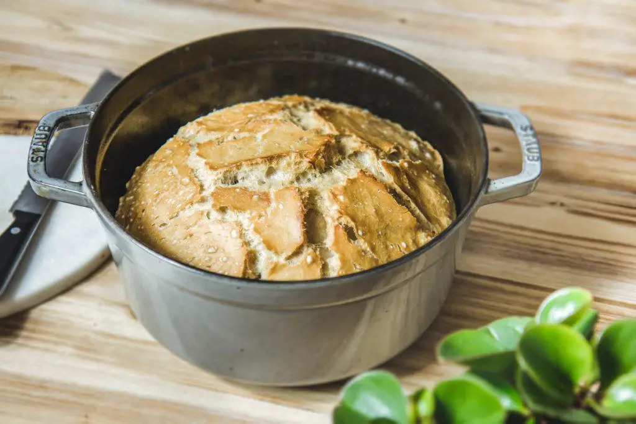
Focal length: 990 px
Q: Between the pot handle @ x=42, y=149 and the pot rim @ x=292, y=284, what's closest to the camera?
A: the pot rim
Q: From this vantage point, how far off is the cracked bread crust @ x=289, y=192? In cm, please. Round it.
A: 61 cm
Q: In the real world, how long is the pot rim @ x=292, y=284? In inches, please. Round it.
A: 9 in
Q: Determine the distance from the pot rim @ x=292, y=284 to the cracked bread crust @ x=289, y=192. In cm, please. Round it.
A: 9 cm
